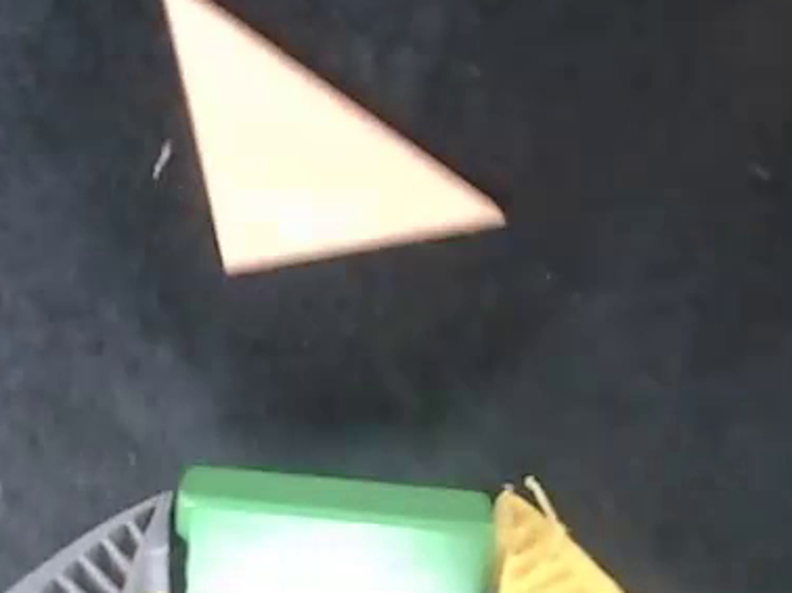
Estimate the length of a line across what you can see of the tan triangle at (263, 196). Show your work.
Physical size ≈ 2.8 cm
Edges: (222, 256), (338, 92)
Size in the image = sqrt((338 - 222)^2 + (256 - 92)^2) = 201 px
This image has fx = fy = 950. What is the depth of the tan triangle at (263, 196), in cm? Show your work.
Depth = focal length * physical size / size in the image = 950 * 2.8 / 201 = 13.2 cm
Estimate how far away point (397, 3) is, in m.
0.124
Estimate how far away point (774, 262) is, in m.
0.153
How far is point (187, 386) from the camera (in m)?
0.151
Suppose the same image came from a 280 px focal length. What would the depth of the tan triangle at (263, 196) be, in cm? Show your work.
Depth = focal length * physical size / size in the image = 280 * 2.8 / 201 = 3.9 cm
